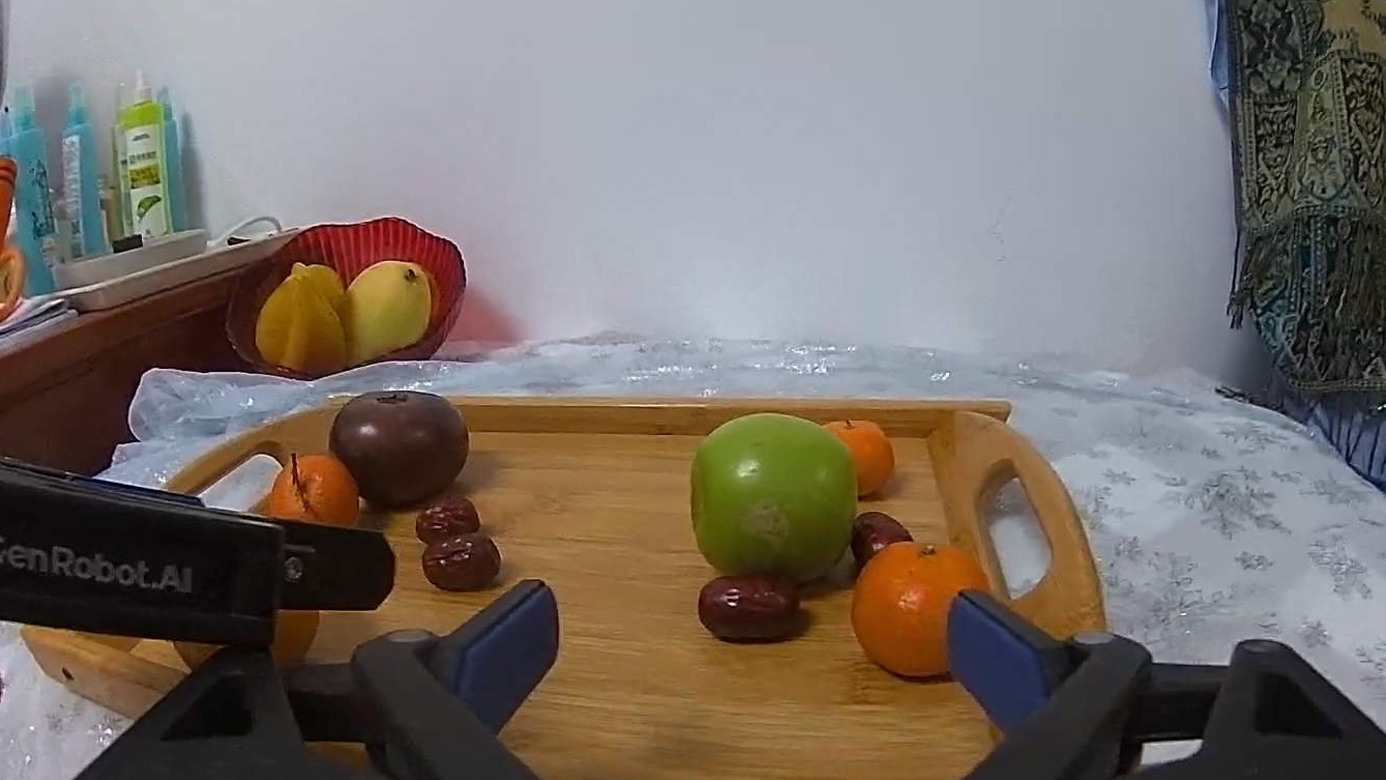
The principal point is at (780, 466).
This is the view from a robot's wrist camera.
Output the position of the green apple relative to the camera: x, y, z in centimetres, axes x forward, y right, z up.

(23.6, 0.5, -2.2)

